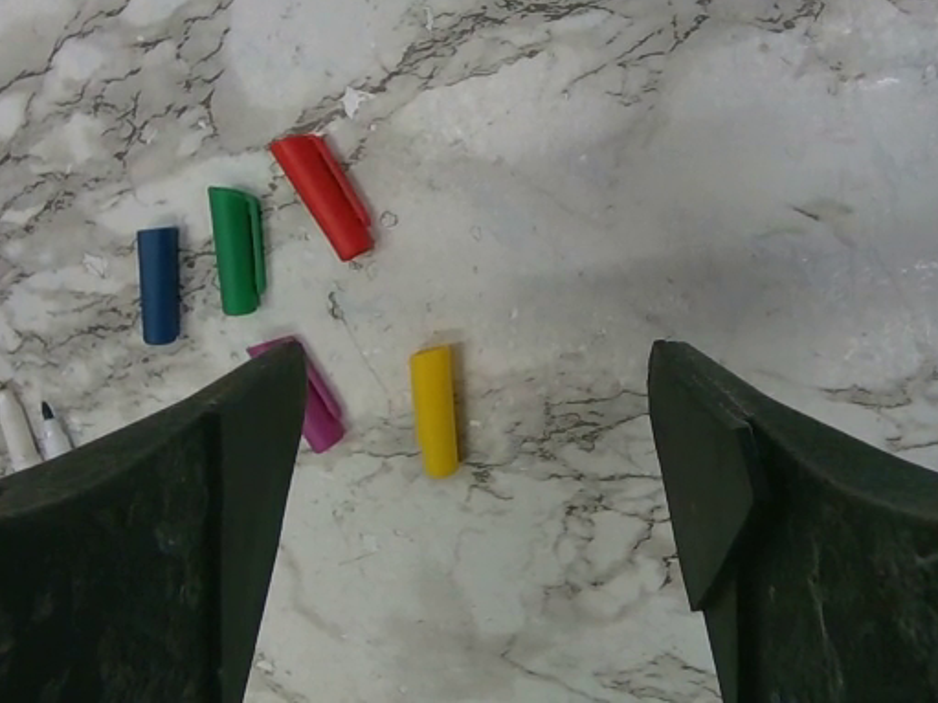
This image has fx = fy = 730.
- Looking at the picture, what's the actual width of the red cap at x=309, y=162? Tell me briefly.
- About 14 mm, judging by the image.
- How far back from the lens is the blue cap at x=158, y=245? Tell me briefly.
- About 239 mm.
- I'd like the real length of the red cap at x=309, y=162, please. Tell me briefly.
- 40 mm end to end.
